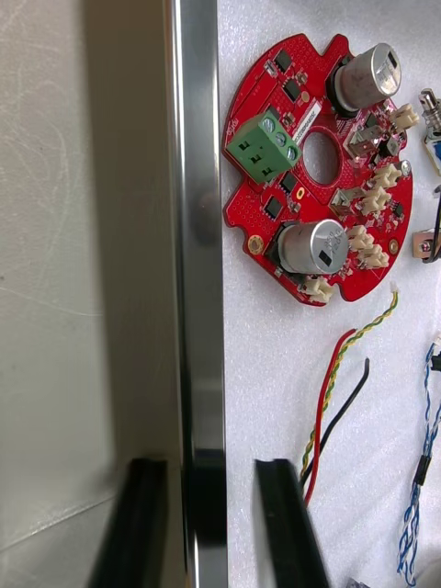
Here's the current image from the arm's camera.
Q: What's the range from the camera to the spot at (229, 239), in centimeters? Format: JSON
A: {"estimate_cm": 11.9}
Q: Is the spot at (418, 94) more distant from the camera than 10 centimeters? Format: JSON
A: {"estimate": true}
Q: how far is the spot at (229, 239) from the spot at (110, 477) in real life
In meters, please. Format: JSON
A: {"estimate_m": 0.081}
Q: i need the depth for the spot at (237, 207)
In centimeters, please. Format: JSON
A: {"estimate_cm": 11.5}
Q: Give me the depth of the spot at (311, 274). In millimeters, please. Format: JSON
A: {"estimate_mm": 121}
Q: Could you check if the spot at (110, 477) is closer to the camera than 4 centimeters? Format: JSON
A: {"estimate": false}
